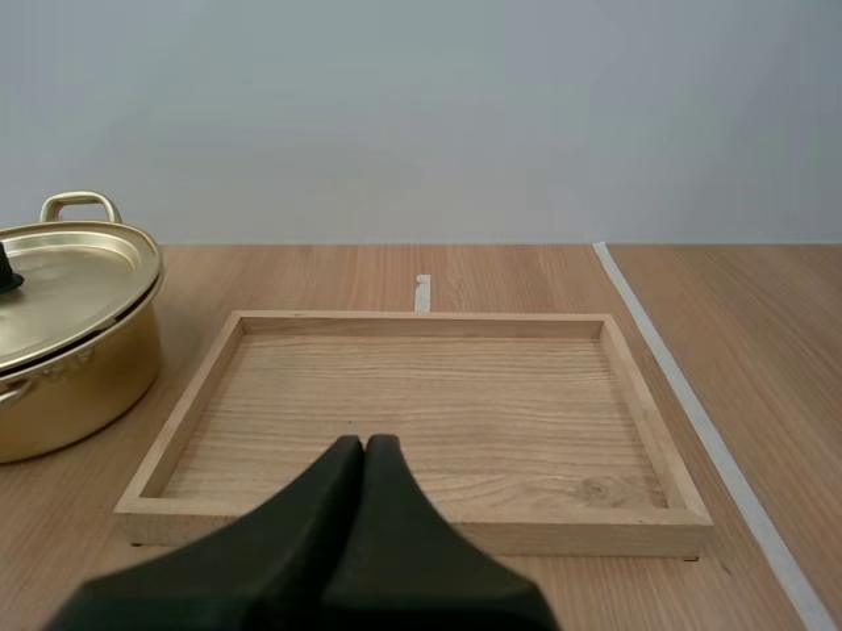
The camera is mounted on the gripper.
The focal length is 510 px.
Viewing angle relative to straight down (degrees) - 55 deg
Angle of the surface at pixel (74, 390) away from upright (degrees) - 13 deg
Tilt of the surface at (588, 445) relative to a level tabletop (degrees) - 1 deg
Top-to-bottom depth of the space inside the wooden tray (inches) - 0.6 in
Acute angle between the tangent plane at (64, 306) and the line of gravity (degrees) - 82 deg
